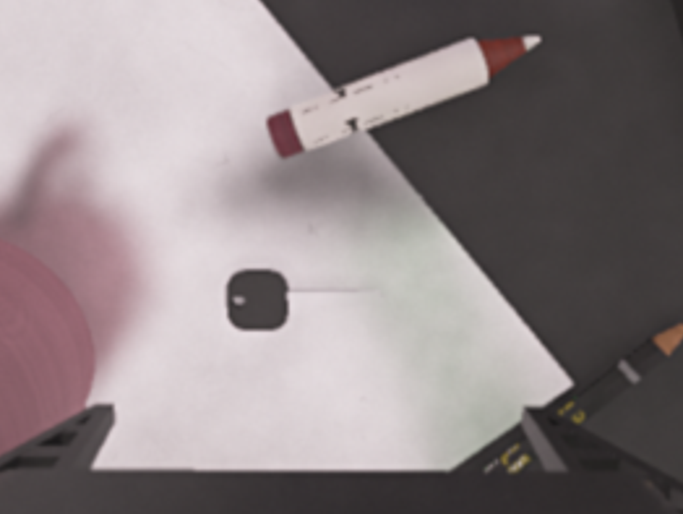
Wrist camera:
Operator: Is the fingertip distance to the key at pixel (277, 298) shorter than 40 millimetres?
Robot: no
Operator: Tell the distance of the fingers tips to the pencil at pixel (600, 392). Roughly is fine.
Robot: approx. 127 millimetres
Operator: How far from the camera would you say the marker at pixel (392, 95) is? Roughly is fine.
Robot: approx. 192 millimetres
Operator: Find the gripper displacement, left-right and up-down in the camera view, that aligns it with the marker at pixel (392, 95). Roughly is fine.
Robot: right: 22 millimetres and up: 67 millimetres
